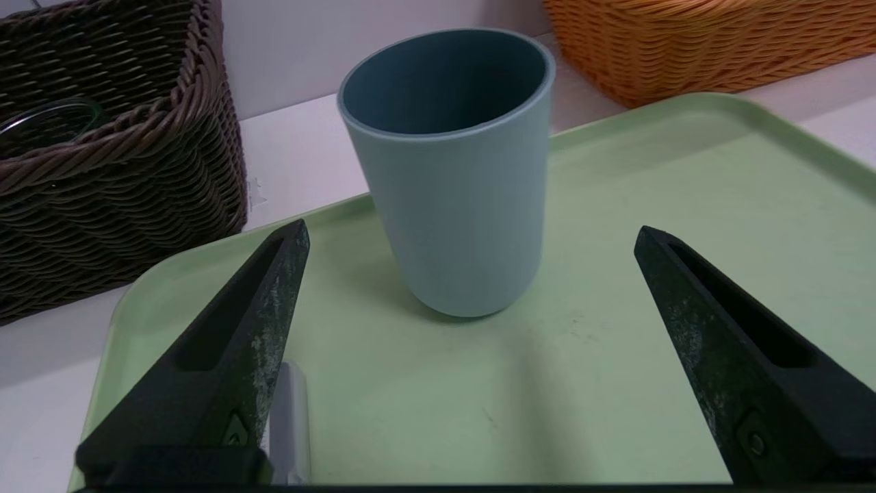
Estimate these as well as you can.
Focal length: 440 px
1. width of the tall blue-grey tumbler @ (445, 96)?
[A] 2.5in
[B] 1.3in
[A]
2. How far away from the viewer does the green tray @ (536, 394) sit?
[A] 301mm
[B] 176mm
[B]
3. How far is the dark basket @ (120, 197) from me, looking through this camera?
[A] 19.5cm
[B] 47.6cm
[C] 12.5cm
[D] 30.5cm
[A]
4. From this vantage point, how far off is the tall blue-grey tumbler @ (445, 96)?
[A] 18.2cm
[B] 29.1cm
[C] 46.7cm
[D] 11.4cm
[A]
